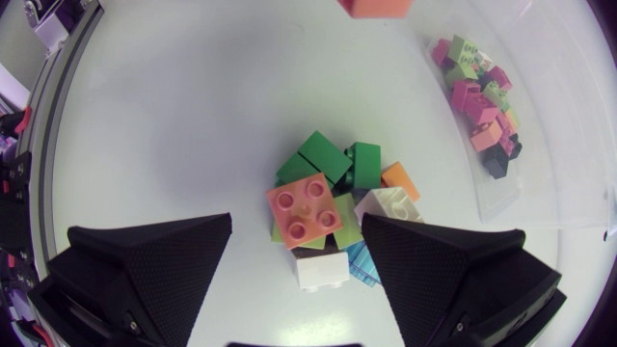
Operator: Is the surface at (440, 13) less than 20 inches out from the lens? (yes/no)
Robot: yes
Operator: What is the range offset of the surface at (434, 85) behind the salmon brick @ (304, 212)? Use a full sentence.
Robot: In this image, the surface at (434, 85) is behind the salmon brick @ (304, 212) by roughly 4.3 inches.
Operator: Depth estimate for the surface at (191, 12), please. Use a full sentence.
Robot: Along the camera's viewing axis, the surface at (191, 12) is 7.8 inches out.
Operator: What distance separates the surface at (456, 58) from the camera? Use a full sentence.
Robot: Looking through the camera, the surface at (456, 58) is about 6.8 inches away.
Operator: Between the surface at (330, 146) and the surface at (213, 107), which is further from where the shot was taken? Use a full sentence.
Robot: Of the surface at (213, 107) and the surface at (330, 146), the one sitting further away is the surface at (213, 107).
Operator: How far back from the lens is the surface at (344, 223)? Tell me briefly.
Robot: The surface at (344, 223) is at a depth of 5.1 inches.
